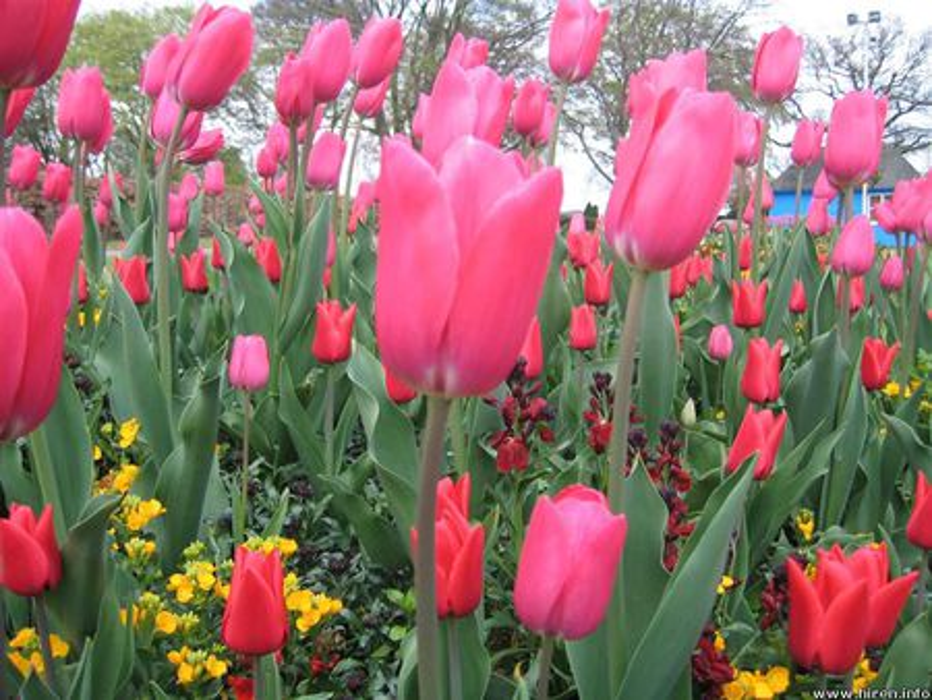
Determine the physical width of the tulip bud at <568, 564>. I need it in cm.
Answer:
about 4.3 cm
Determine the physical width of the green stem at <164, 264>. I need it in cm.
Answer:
about 0.7 cm
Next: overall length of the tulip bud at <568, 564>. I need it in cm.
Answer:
about 6.8 cm
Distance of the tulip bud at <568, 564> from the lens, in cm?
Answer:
about 67.2 cm
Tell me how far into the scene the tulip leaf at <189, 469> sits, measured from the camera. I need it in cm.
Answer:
about 95.0 cm
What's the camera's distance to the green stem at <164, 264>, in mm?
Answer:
about 1061 mm
